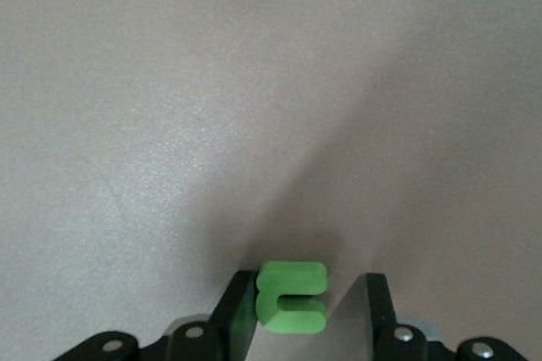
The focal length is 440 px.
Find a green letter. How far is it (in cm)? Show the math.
Pixel: (293, 297)
Opposite edges: (290, 334), (292, 261)
Size in pixels = √((292 - 290)² + (334 - 261)²) = 73 px
True size ≈ 2.5 cm
Distance = focal length × true size / size in pixels = 440 × 2.5 / 73 = 15.1 cm
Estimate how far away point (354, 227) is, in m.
0.154
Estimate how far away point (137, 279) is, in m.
0.153
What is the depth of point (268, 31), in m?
0.142
